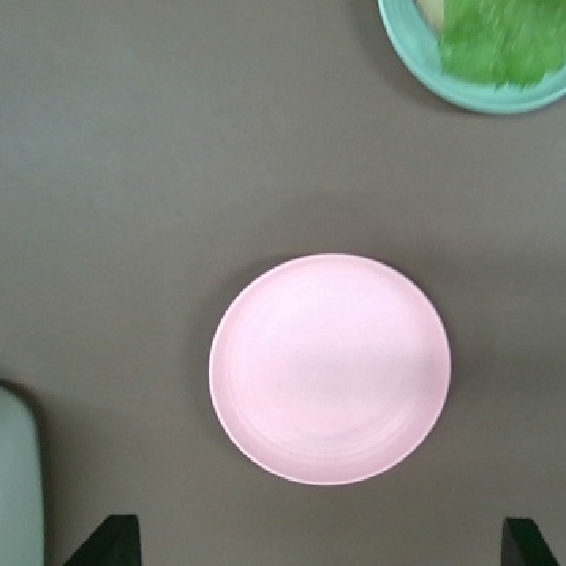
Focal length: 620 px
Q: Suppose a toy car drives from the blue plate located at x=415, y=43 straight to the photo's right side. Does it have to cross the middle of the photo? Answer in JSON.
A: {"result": "no"}
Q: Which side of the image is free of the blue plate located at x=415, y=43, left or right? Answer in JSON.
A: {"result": "left"}
